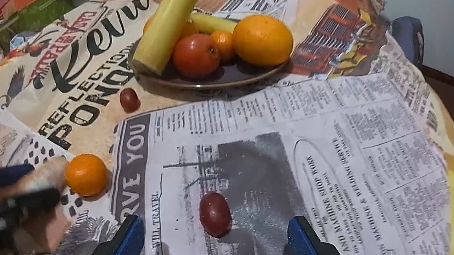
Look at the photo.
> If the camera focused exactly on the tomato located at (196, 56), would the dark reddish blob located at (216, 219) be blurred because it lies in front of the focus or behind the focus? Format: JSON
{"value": "in front of the focus"}
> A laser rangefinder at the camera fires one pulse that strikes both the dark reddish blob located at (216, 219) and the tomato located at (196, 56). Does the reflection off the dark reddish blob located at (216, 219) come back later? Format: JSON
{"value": "no"}
